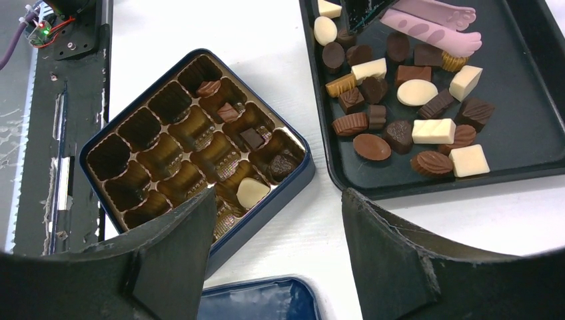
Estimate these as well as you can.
Q: How much further along its pointing direction must the tool tip go to reach the level of the black tray seen at (520, 55)? Use a full sentence.
A: Ignoring sideways offset, the black tray seen at (520, 55) is ahead of the fingertips along the approach axis by 7.7 inches.
Q: Estimate how far the black tray seen at (520, 55) sits to the left or right of the gripper tips. Use a full sentence.
A: The horizontal offset in the image from the tool tip to the black tray seen at (520, 55) is 10.0 inches right.
